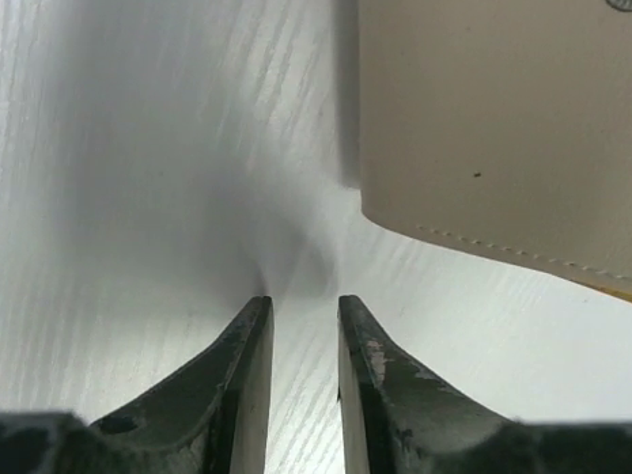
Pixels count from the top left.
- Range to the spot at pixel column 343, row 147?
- 13.4 centimeters
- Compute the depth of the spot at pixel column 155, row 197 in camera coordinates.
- 12.5 centimeters
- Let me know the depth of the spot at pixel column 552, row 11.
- 9.1 centimeters
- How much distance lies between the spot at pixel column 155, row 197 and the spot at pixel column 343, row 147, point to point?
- 4.3 centimeters
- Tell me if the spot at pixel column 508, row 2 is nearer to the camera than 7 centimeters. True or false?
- False
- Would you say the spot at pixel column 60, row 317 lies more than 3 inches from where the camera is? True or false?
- True
